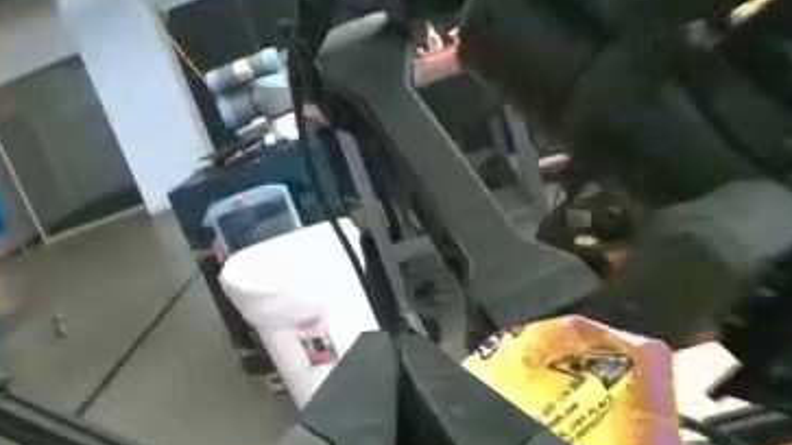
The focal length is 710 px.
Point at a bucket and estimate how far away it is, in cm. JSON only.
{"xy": [289, 280], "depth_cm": 206.0}
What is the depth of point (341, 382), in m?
0.084
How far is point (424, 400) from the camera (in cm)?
8.2
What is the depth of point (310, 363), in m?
2.201
